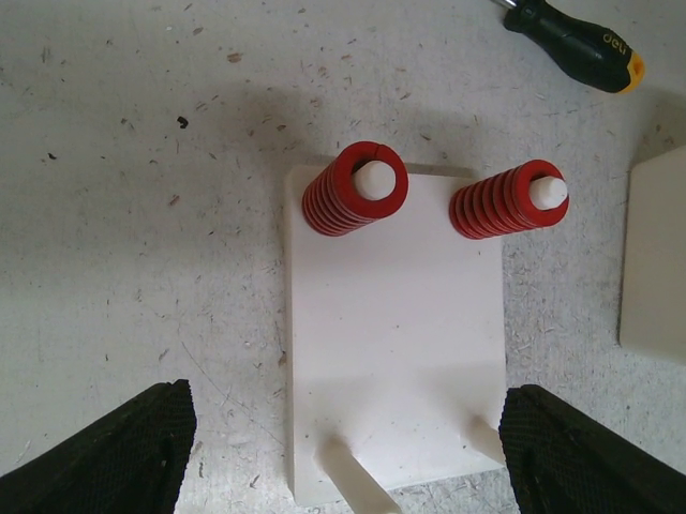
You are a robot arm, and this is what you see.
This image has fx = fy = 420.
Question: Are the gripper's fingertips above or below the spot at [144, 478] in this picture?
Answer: Above

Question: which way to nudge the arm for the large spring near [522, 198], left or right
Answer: Right

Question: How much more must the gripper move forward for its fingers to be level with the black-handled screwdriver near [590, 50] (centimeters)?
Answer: 21.5 centimeters

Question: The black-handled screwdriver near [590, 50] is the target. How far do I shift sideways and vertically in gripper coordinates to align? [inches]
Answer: 5.7 inches to the right, 3.1 inches up

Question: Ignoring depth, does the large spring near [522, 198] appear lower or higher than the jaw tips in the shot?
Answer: Higher

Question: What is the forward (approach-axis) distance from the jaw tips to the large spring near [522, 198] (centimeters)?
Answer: 10.1 centimeters

